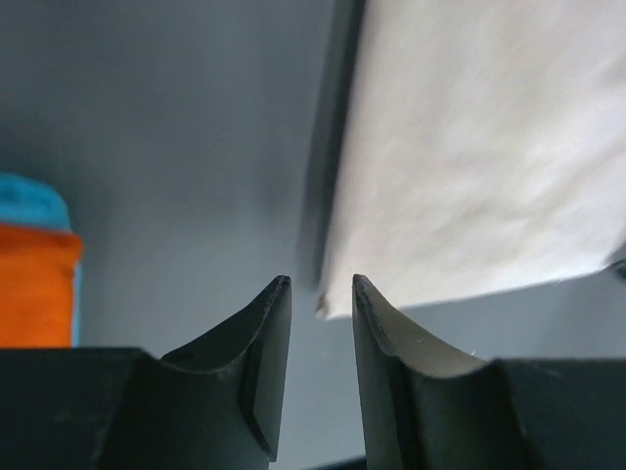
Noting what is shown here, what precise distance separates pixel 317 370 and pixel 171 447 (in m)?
0.213

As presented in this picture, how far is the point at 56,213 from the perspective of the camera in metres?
0.118

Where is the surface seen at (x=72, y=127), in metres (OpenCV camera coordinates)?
(-0.080, -0.035, 0.123)

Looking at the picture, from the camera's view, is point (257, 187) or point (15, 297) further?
point (257, 187)

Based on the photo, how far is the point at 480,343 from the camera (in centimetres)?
30.1

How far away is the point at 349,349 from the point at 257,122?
15.8cm

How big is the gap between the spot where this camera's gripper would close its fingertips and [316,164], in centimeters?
5.0

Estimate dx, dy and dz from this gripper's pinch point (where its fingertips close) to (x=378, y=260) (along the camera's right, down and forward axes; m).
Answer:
(0.030, -0.006, 0.050)

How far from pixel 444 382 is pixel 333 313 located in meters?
0.174

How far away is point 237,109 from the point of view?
0.451 ft

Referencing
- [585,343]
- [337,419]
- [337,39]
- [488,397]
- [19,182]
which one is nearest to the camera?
[488,397]

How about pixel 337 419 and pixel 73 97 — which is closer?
pixel 73 97

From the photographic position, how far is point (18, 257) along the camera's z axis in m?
0.113

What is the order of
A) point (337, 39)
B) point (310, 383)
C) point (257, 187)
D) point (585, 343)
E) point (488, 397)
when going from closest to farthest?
point (488, 397) < point (337, 39) < point (257, 187) < point (310, 383) < point (585, 343)

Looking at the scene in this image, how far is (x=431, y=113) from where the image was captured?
0.158 m

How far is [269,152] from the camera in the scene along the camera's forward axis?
5.93 inches

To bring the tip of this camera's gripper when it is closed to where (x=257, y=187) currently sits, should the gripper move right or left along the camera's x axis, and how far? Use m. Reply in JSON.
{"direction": "left", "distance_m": 0.026}

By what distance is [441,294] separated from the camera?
23.1cm

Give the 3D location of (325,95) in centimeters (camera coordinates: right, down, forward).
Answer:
(0.3, -5.4, 14.6)

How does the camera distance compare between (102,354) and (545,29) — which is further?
(545,29)

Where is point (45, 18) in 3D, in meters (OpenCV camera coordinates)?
(-0.076, -0.061, 0.106)

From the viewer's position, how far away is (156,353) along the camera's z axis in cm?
18.8

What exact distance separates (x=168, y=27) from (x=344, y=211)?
99 mm

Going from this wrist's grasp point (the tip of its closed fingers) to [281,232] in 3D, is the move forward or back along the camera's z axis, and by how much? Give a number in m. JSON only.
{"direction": "forward", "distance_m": 0.025}

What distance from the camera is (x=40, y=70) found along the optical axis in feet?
0.367

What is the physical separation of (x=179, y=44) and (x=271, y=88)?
33 mm

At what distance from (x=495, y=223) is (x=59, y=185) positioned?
19.8 cm
